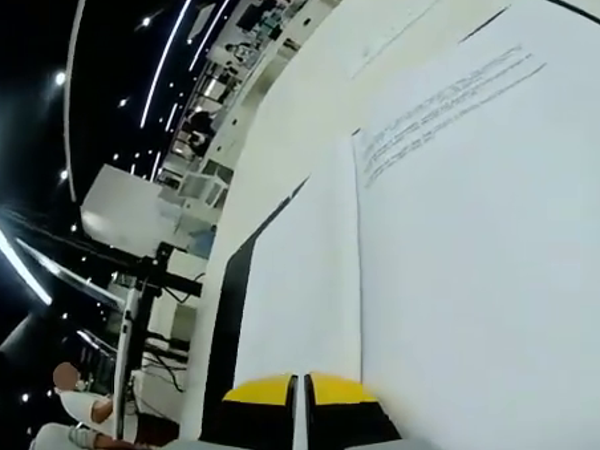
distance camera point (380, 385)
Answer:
0.10 m.
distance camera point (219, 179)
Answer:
2.95 m.
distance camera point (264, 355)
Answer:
0.20 m.
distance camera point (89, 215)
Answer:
3.53 m.
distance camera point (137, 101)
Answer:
4.12 m.
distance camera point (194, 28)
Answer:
4.48 m.
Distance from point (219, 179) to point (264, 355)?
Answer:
2.93 m.
